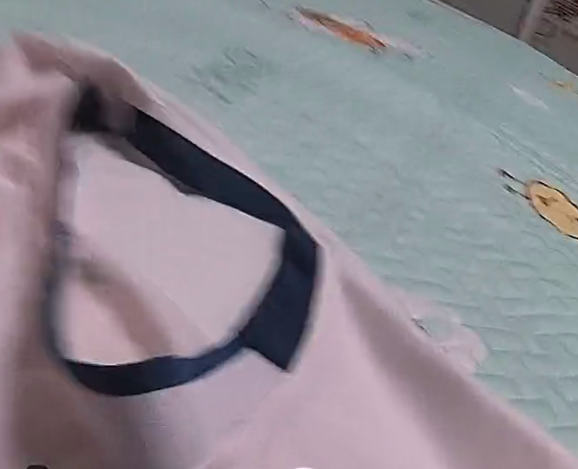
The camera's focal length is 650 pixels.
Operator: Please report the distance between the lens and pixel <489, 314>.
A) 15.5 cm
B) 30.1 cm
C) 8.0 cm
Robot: B
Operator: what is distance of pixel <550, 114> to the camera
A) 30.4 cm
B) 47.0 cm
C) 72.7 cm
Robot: C
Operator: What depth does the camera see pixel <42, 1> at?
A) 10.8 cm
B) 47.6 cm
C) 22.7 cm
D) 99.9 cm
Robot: B
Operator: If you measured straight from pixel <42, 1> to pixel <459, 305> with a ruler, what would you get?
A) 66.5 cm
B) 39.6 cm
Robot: B
